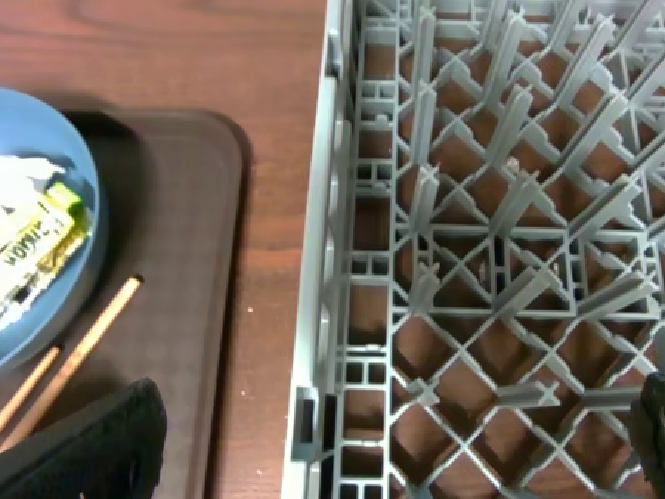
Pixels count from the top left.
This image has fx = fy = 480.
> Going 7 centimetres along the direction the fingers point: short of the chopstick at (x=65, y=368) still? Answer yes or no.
Yes.
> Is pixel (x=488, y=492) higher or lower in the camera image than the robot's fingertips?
Lower.
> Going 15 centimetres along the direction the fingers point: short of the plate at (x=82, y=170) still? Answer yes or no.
Yes.
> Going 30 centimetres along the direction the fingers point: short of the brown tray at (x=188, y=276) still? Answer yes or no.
No.
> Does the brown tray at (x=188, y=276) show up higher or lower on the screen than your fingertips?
Higher.
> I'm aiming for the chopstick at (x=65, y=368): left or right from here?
Left.
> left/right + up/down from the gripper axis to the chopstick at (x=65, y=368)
20.1 centimetres to the left, 12.1 centimetres down.
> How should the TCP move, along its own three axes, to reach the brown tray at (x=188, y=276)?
13.5 centimetres to the left, 8.0 centimetres down, 20.6 centimetres forward.
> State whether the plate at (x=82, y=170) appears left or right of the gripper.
Left.
